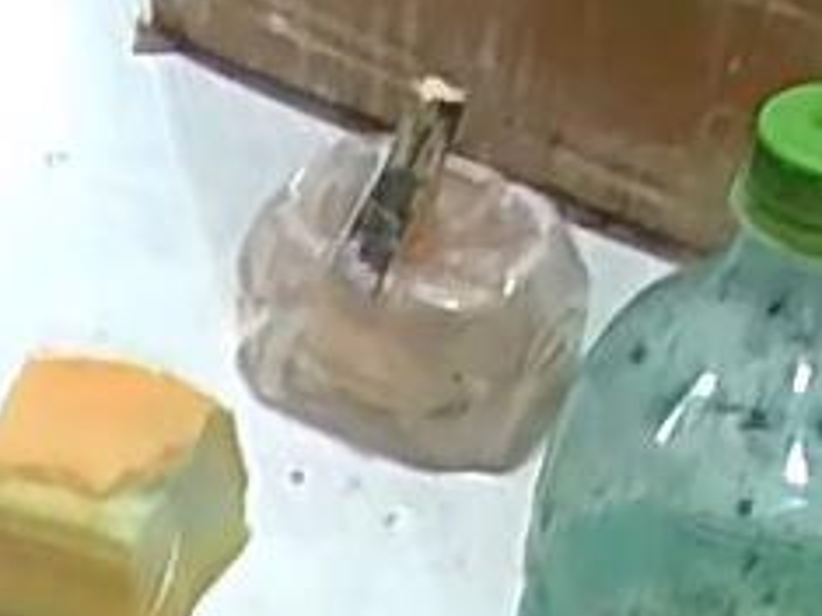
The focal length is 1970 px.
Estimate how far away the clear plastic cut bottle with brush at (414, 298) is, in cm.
61.0
